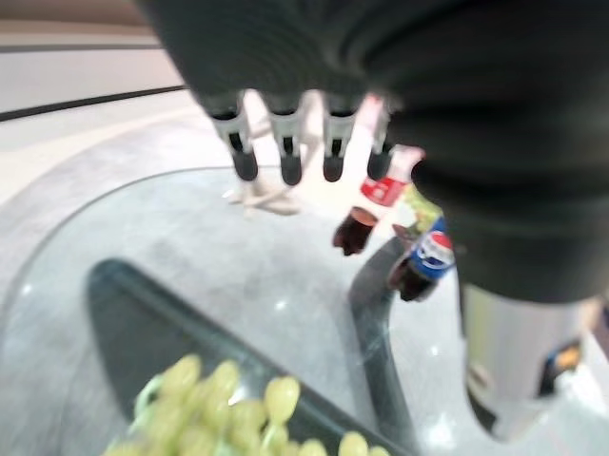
camera depth of pixel (427, 281)	16 inches
pixel (542, 373) depth estimate	4 inches
closer to camera (pixel (105, 272) vs pixel (581, 219))	pixel (581, 219)
farther one between pixel (68, 46) and pixel (562, 381)	pixel (68, 46)
depth reading for pixel (133, 233)	15 inches
estimated 3D distance, pixel (427, 281) to pixel (105, 272)	16 inches
